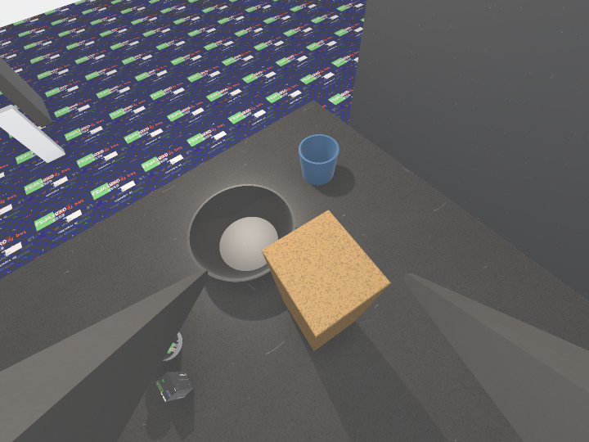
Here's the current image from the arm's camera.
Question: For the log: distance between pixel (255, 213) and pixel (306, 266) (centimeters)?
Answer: 29.8

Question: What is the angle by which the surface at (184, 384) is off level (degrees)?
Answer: 90

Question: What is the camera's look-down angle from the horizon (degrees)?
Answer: 61

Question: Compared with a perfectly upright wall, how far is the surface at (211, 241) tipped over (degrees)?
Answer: 35

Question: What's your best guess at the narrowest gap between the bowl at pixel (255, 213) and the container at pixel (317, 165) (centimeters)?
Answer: 8.5

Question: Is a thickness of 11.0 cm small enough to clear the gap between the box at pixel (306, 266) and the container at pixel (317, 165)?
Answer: Yes

